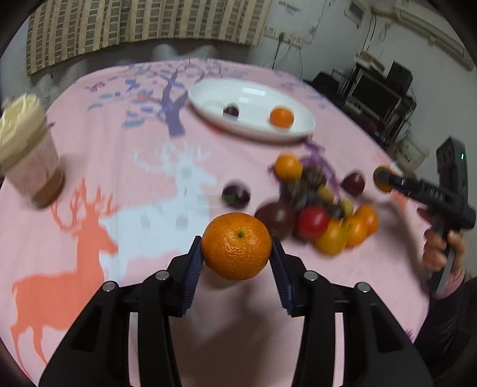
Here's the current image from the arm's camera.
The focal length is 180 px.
> Wider than 7.8 cm? I mean the orange mandarin. Write 1 for yes and 0 for no.
0
> depth from camera for the small orange
In centimetres, please.
30 cm
> Find the depth of the orange mandarin. In centimetres, please.
10 cm
> dist the small orange at (x=281, y=117) to the lone cherry at (x=236, y=195)? In centimetres, please.
20 cm
